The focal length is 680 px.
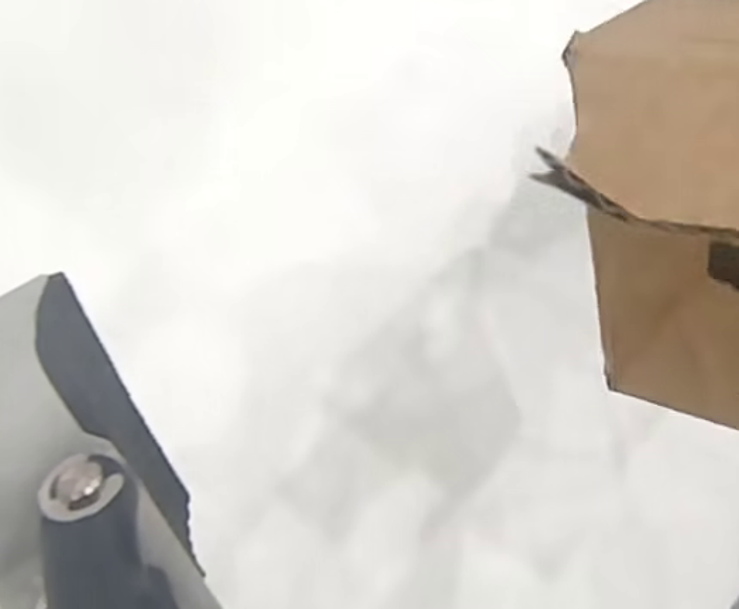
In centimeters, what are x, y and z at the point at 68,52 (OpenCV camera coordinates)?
(-11.4, -9.5, 26.9)

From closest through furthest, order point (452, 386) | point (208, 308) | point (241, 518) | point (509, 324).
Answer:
point (241, 518) → point (208, 308) → point (452, 386) → point (509, 324)

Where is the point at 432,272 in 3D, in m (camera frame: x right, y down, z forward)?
(0.028, -0.014, 0.297)

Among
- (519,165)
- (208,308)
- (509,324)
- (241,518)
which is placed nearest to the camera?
(241,518)

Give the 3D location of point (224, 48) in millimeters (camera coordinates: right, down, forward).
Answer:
(-63, -111, 302)

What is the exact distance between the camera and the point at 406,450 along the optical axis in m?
0.26

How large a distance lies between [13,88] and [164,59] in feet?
0.19

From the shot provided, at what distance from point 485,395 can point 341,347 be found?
0.07 metres

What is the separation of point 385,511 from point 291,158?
0.15 m

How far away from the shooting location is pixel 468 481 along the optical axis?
26.2 cm

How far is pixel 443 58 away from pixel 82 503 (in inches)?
12.90

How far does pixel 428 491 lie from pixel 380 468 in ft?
0.07

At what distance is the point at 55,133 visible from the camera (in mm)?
254

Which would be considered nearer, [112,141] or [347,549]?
[347,549]

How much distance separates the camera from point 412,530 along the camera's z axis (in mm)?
245

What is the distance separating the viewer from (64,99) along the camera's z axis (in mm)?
261

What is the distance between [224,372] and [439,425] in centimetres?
8.4

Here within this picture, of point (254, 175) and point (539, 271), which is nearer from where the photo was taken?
point (254, 175)

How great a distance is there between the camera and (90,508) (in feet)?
0.26

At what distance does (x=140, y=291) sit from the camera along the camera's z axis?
0.24 m

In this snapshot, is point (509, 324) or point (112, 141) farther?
point (509, 324)

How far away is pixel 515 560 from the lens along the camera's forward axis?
0.26 meters

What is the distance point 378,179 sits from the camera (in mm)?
307
